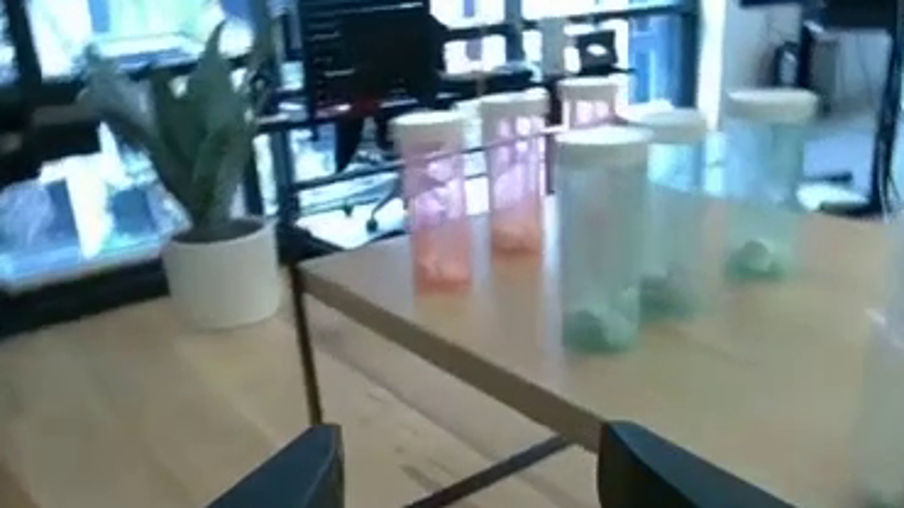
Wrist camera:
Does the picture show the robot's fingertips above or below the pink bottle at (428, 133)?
below

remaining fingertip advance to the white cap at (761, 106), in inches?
6.4

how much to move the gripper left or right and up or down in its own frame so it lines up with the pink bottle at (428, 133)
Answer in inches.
left by 0.2; up by 0.8

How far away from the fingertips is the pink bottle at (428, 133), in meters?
0.180

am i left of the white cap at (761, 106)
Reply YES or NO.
YES

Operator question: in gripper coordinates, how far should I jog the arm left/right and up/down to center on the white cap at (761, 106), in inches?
right by 4.0; up by 1.2

